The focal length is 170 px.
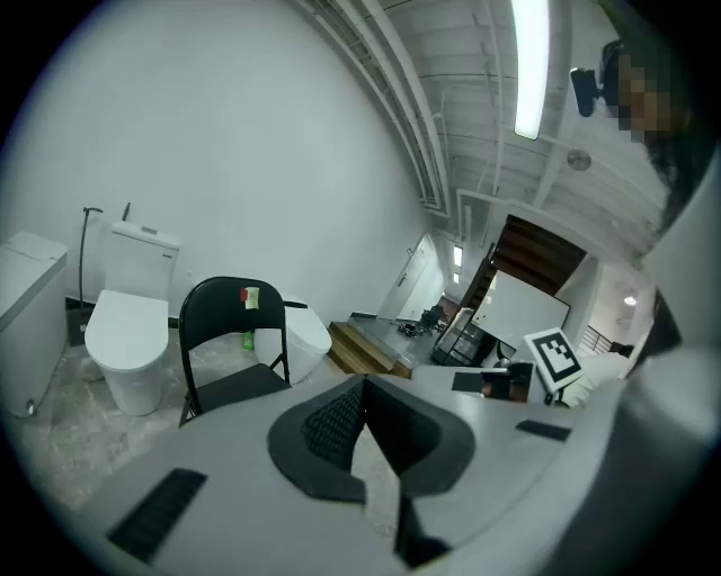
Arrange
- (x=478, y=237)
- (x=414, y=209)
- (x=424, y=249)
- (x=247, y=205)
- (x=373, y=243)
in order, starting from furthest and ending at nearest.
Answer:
(x=424, y=249) → (x=478, y=237) → (x=414, y=209) → (x=373, y=243) → (x=247, y=205)

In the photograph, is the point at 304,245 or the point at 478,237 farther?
the point at 478,237

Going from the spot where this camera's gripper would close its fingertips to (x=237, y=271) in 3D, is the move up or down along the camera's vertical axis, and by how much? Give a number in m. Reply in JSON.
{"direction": "up", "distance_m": 0.195}

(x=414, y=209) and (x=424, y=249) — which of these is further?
(x=424, y=249)

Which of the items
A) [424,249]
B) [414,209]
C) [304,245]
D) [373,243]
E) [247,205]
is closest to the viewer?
[247,205]

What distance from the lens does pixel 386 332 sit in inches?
119.40

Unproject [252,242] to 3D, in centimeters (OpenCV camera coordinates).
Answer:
(-84.5, -36.4, 114.5)

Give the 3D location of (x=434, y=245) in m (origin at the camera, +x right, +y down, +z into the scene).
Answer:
(1.812, -1.130, 4.101)

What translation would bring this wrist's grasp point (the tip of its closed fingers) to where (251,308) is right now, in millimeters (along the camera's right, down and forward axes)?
(-411, 16, 440)

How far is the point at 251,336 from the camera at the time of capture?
1.357 metres

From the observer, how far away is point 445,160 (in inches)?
63.64

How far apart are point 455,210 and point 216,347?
378.1 cm

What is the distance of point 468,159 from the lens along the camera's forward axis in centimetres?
163.0

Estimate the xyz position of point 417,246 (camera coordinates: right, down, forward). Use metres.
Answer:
(1.114, -0.889, 3.372)

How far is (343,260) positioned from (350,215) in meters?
0.531

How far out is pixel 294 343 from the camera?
41.09 inches

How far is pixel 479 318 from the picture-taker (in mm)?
2112

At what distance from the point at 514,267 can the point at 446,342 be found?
1733 mm

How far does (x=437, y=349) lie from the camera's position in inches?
109.02

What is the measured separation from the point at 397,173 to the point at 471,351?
2.899 m

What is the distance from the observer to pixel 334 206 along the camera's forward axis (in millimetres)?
1547

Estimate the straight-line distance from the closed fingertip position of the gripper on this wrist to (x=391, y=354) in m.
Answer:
2.254

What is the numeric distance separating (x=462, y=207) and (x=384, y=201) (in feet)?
4.337

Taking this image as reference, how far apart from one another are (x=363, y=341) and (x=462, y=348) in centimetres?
166.0

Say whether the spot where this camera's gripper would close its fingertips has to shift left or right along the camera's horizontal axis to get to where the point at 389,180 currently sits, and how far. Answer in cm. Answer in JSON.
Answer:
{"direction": "right", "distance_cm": 31.5}

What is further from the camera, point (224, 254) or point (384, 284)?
point (384, 284)

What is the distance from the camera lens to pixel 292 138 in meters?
0.950
